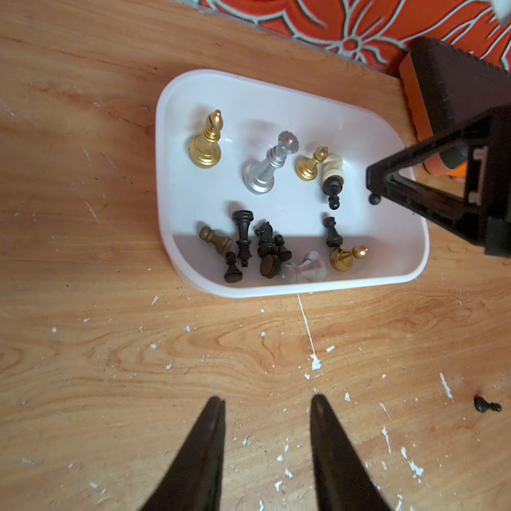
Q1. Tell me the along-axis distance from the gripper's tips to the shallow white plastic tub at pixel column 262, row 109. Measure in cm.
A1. 21.9 cm

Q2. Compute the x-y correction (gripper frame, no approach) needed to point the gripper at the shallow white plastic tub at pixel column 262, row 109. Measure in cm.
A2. 0.3 cm left, then 7.5 cm up

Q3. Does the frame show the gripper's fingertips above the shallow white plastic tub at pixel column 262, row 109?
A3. no

